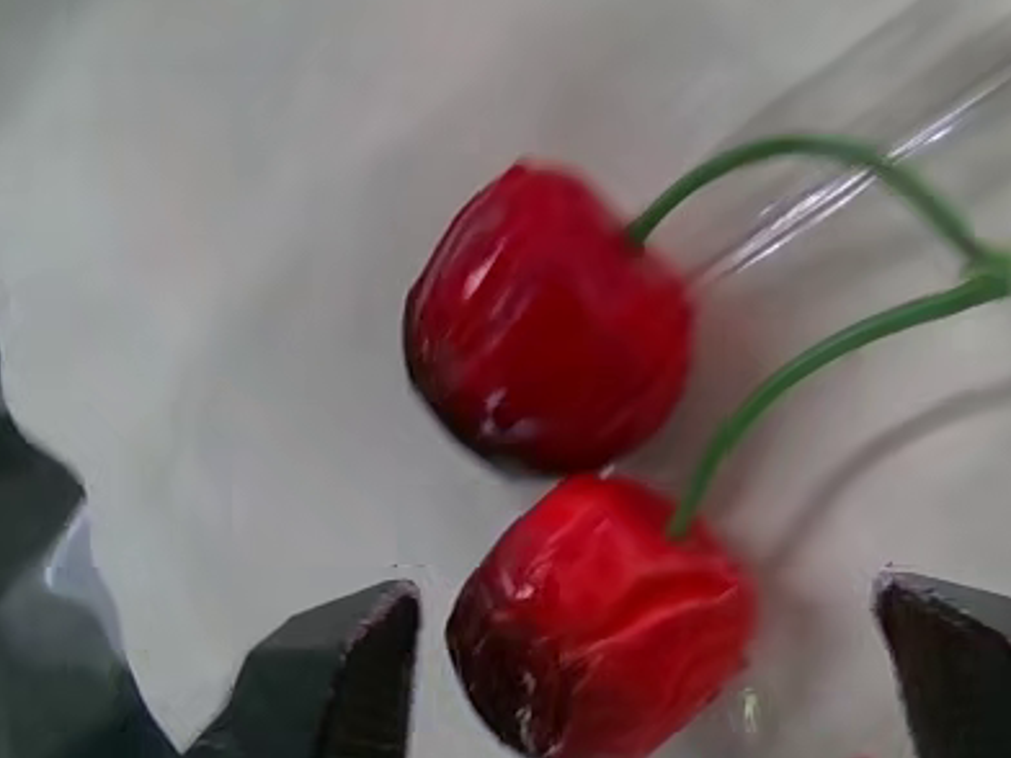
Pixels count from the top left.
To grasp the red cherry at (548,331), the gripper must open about 3cm.
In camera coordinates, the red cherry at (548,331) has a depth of 10cm.
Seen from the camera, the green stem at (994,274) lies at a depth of 10cm.
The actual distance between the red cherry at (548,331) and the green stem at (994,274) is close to 4cm.
